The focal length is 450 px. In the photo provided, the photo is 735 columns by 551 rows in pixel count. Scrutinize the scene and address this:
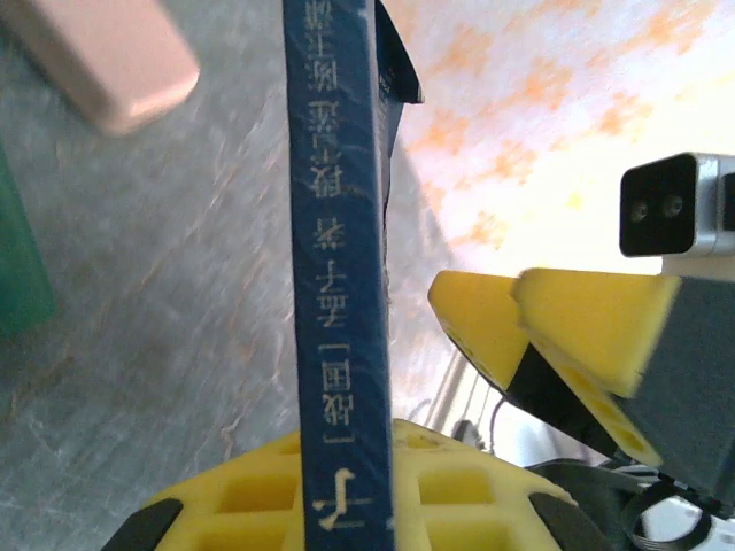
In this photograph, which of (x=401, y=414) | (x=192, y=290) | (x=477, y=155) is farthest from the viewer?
(x=477, y=155)

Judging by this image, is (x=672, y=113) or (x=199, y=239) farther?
(x=672, y=113)

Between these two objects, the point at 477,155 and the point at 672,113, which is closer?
the point at 672,113

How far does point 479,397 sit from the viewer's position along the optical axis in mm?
517

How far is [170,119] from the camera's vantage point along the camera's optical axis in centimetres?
26.6

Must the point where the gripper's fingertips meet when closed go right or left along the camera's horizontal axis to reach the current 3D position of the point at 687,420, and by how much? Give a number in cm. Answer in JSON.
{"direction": "right", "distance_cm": 8.1}

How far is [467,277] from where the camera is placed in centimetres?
21.1

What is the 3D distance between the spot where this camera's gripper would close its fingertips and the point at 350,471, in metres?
0.04

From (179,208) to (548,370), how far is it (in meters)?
0.21

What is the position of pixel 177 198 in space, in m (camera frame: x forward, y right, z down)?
(0.257, -0.105, -0.045)

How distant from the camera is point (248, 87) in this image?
0.33m

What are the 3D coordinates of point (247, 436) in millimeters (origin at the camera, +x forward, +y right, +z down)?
(255, -65, 91)

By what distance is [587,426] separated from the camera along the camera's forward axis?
7.28 inches

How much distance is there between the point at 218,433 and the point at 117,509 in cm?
5.9

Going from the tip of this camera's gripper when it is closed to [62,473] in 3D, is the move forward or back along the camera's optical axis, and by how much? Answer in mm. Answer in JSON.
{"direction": "forward", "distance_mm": 86}

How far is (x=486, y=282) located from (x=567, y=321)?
0.300 feet

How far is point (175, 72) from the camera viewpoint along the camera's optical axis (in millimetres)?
238

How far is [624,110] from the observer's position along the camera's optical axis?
0.48 metres

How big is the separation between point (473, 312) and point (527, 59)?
40.4cm

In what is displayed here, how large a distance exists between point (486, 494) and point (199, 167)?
0.857 ft

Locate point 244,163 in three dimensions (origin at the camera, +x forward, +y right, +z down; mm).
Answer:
(309, -81, -77)

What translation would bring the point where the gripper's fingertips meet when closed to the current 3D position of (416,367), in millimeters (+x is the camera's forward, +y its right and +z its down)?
(336, 51, 52)

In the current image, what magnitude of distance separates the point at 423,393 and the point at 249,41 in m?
0.34

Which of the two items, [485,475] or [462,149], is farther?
[462,149]

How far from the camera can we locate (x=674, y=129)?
0.47m

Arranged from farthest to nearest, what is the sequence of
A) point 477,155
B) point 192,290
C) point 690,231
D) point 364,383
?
point 477,155 > point 192,290 > point 690,231 > point 364,383

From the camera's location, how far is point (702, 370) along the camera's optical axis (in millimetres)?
113
